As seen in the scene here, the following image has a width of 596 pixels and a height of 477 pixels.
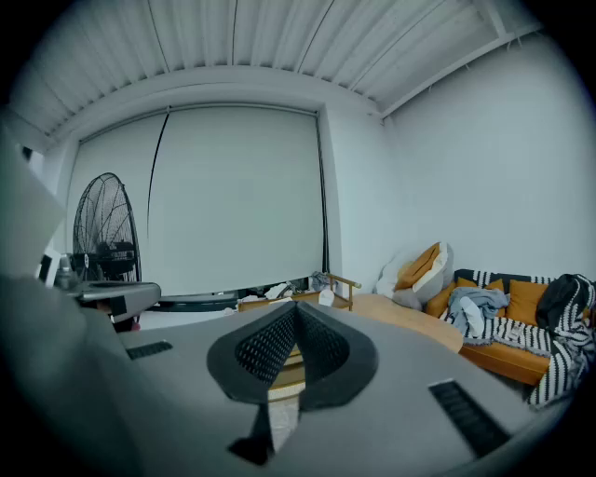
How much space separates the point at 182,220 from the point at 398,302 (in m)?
1.967

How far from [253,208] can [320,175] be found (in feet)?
2.655

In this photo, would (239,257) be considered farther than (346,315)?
Yes

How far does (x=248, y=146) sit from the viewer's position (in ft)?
3.942

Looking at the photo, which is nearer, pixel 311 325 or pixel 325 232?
pixel 311 325

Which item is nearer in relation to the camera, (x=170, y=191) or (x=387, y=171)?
(x=170, y=191)

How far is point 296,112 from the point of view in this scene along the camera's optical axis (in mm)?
1368

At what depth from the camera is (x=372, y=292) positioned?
54.82 inches

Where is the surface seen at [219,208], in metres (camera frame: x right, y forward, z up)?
(-0.687, 1.122, 0.238)

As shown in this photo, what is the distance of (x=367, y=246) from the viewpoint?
135.8cm

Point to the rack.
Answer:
[256, 304]

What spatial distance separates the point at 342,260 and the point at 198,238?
1.287m

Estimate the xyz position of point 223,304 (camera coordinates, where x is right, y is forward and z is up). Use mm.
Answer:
(-749, 1246, -694)

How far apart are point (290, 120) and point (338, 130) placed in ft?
1.851

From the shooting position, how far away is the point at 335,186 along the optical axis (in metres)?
1.278

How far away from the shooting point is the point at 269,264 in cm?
129.7

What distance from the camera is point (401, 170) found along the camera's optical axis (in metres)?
1.496

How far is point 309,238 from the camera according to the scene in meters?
1.441
